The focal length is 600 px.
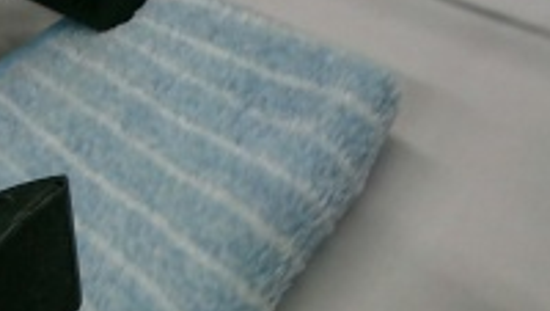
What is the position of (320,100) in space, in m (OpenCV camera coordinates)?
(0.012, -0.015, 0.162)

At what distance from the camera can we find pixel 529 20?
0.623ft

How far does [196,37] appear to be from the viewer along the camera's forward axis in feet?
0.638

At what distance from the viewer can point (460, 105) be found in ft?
0.583

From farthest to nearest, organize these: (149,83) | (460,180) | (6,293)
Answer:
(149,83) > (460,180) > (6,293)

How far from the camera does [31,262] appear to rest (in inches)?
3.12

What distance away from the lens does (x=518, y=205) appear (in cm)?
15.4

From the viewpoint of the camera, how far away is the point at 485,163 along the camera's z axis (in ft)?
0.539

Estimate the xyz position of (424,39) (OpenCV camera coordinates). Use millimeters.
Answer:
(50, -39, 197)

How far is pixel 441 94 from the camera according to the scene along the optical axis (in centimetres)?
18.2

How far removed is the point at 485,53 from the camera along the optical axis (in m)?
0.187

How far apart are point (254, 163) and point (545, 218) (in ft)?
0.250

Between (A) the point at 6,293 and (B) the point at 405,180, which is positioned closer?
(A) the point at 6,293

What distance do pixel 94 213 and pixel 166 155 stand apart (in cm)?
2.5

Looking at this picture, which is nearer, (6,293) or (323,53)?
(6,293)

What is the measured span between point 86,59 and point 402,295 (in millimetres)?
129

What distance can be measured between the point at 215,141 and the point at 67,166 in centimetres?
4.7

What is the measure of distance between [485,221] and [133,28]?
5.14 inches

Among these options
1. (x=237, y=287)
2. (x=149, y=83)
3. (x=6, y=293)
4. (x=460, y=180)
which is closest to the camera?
(x=6, y=293)

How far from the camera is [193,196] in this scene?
0.158 metres

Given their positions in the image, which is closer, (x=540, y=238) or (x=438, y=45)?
(x=540, y=238)

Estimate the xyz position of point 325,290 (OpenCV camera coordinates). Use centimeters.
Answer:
(1.3, 3.5, 15.5)

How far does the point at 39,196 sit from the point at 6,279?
0.013 m
